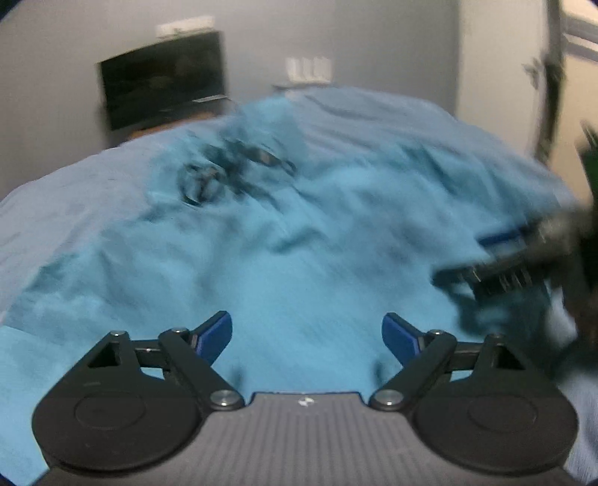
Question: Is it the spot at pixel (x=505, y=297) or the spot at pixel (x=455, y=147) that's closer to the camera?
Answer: The spot at pixel (x=505, y=297).

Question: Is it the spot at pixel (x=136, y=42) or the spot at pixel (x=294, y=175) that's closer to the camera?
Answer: The spot at pixel (x=294, y=175).

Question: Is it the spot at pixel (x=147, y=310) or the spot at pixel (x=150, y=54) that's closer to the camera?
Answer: The spot at pixel (x=147, y=310).

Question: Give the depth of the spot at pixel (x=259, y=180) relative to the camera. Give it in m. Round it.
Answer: 0.41 m.

